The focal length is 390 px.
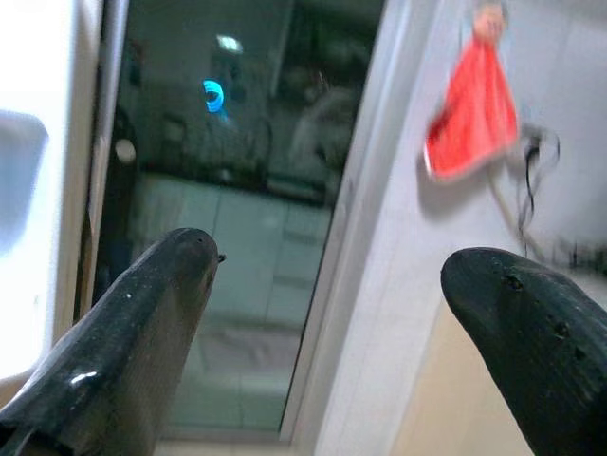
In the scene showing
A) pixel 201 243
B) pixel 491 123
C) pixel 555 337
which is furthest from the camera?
pixel 491 123

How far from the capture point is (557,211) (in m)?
0.925

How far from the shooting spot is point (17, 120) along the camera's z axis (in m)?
0.303

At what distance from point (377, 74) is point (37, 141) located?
809mm

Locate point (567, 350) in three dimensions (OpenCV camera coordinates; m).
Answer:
(0.043, 0.021, 0.063)

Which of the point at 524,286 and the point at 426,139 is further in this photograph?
the point at 426,139

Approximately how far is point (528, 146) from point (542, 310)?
0.944m

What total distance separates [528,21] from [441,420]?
2.965 feet

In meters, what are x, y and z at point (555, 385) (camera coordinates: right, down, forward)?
(0.043, 0.028, 0.066)

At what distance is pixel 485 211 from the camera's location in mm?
929

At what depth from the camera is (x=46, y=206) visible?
0.330 m

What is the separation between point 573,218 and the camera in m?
0.934

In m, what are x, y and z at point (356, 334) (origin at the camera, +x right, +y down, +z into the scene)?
(0.130, 0.274, 0.945)

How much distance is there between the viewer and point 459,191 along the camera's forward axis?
91.1cm

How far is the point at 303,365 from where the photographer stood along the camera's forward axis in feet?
3.448

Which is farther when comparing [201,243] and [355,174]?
[355,174]

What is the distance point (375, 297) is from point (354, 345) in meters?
0.131

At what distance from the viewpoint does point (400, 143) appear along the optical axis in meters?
0.862

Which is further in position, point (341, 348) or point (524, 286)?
point (341, 348)

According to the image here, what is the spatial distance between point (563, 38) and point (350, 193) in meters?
0.575

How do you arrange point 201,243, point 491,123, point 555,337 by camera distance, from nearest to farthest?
1. point 555,337
2. point 201,243
3. point 491,123

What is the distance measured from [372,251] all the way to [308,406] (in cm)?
47.2

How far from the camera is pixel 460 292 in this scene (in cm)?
9.2
